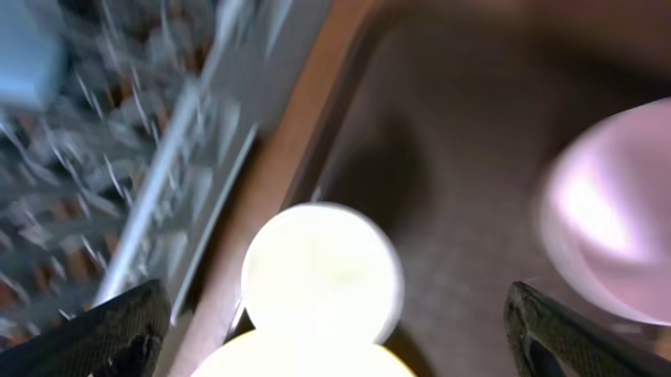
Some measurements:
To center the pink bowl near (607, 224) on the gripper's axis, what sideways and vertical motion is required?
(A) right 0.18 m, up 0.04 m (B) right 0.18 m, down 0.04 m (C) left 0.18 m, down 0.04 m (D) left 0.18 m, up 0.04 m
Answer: B
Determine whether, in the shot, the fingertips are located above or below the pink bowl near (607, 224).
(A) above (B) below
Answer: B
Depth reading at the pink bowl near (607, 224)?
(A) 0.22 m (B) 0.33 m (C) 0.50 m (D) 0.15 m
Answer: A
